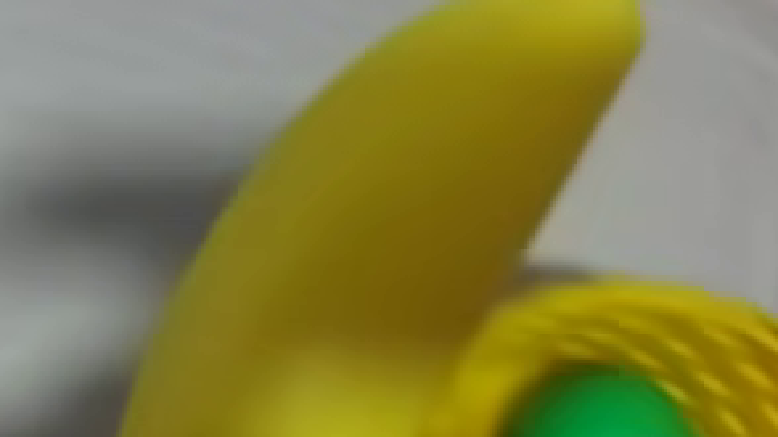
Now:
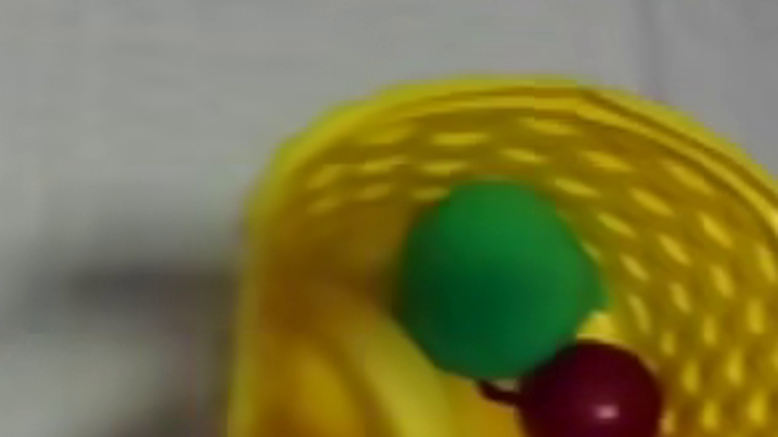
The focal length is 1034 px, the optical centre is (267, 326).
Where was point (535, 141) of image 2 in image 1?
[697, 341]
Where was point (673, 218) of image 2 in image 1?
out of view
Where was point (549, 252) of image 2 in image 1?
out of view
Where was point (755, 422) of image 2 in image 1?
out of view
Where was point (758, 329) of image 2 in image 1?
out of view
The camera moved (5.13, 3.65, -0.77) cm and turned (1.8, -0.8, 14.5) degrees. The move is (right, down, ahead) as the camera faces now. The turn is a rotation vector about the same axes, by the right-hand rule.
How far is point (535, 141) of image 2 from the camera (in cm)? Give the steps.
Same point in image 1: (697, 341)
Lens distortion: too large to triangulate
Depth ≈ 30.2 cm
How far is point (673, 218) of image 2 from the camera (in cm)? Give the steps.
Same point in image 1: out of view, so can't triangulate
Depth ≈ 31.4 cm
